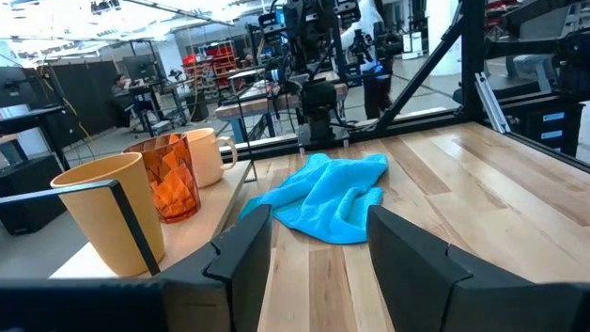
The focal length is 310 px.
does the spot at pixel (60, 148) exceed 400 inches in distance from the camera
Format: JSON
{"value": false}
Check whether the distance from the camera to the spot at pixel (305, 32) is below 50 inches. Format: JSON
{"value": true}
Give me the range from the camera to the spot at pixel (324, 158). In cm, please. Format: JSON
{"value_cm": 64.3}
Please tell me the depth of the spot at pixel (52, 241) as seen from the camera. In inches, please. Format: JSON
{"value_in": 106.1}
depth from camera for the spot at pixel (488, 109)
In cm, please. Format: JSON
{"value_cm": 66.7}
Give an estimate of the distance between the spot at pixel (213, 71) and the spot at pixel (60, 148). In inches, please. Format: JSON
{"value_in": 87.1}
